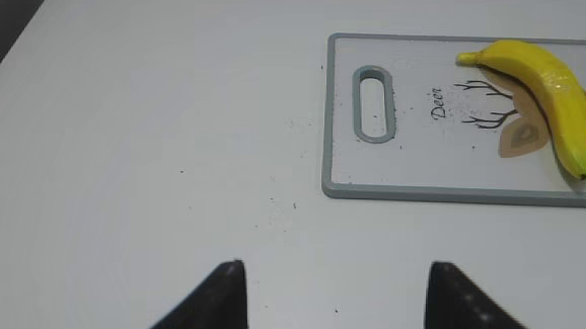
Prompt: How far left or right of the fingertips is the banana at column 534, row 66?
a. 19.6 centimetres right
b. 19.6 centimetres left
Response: a

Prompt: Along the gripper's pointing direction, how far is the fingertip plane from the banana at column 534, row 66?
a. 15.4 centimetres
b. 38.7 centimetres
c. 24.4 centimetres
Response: b

